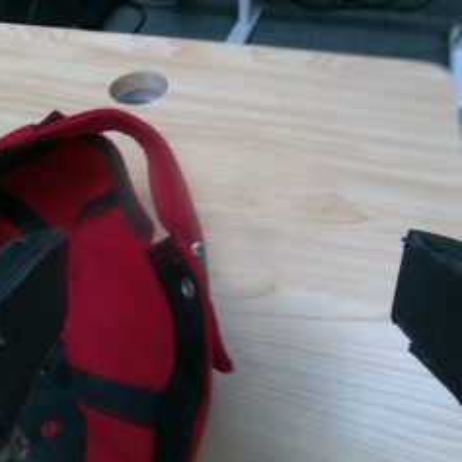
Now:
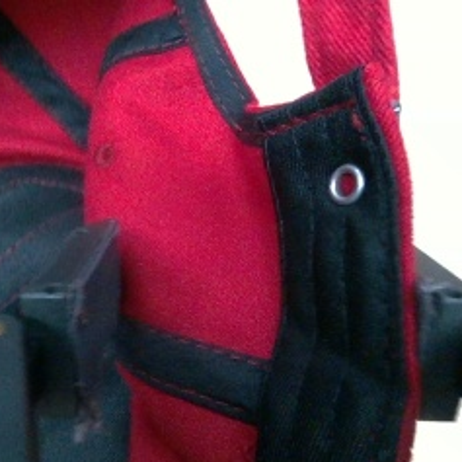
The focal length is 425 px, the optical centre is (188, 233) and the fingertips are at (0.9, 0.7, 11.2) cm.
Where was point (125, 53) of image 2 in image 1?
[87, 214]
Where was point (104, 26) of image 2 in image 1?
[76, 201]
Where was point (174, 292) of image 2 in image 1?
[111, 353]
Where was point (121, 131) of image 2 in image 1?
[84, 260]
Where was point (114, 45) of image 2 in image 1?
[81, 211]
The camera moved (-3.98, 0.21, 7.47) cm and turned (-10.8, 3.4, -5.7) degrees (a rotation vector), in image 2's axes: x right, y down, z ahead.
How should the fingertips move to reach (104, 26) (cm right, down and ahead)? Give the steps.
In image 1: (76, 201)
Lens distortion: small
With the camera's turn undone = (76, 201) rotated by (10.8, -3.4, 5.7) degrees = (52, 104)
Disparity in y = 104 − 26 = 78 px
Pixels from centre = 104 − 233 = -129 px
Depth = (focal length × move down − pixels from centre × move ahead) ÷ disparity = (425 × 0.21 − (-129) × 7.47) ÷ 78 = (89.25 − (-963.63)) ÷ 78 = 1052.88 ÷ 78 = 13.5 cm
Right of the camera = (x − centre x) × depth ÷ focal length = (104 − 188) × 13.5 ÷ 425 = -2.7 cm
Down from the camera = (y − centre y) × depth ÷ focal length = (26 − 233) × 13.5 ÷ 425 = -6.6 cm
Offset = (right, down, depth) − fingertips = (-2.7, -6.6, 13.5) − (0.9, 0.7, 11.2) = (-3.6, -7.3, 2.3) cm
Between the fingers? no
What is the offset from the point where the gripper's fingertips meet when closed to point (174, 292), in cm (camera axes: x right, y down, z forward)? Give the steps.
In image 1: (111, 353)
Lens distortion: small
With the camera's turn undone = (111, 353) rotated by (10.8, -3.4, 5.7) degrees = (80, 262)
Disparity in x = 80 − 174 = -94 px
Pixels from centre = 80 − 188 = -108 px
Depth = (focal length × move right − pixels from centre × move ahead) ÷ disparity = (425 × (-3.98) − (-108) × 7.47) ÷ (-94) = (-1691.5 − (-806.76)) ÷ (-94) = -884.74 ÷ (-94) = 9.4 cm
Right of the camera = (x − centre x) × depth ÷ focal length = (174 − 188) × 9.4 ÷ 425 = -0.3 cm
Down from the camera = (y − centre y) × depth ÷ focal length = (292 − 233) × 9.4 ÷ 425 = 1.3 cm
Offset = (right, down, depth) − fingertips = (-0.3, 1.3, 9.4) − (0.9, 0.7, 11.2) = (-1.2, 0.6, -1.8) cm
Between the fingers? yes
